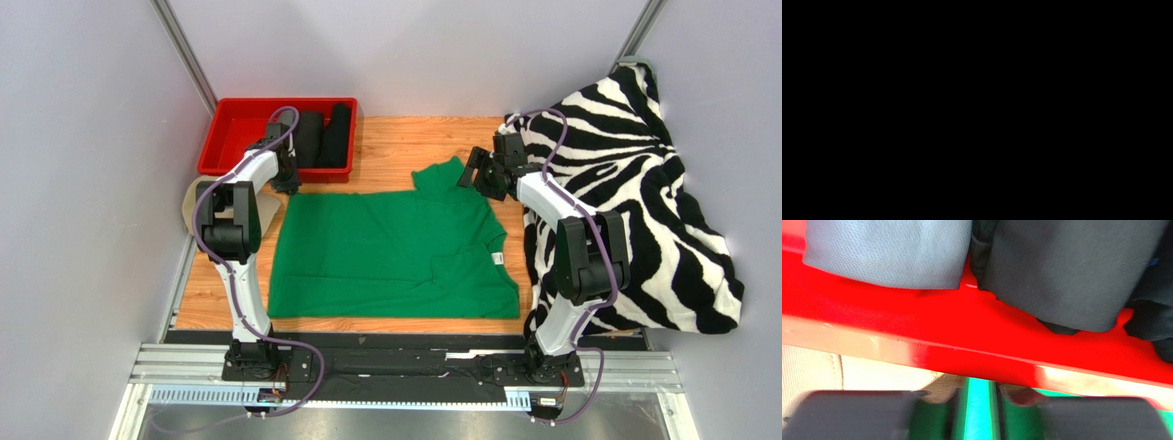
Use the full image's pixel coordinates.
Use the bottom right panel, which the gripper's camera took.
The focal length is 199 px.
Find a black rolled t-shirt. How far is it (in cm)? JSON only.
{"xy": [1066, 270], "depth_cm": 8.1}
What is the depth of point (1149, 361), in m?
0.09
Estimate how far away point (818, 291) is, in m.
0.09
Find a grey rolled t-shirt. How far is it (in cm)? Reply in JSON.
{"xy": [887, 252], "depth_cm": 9.2}
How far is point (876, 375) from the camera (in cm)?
15.1
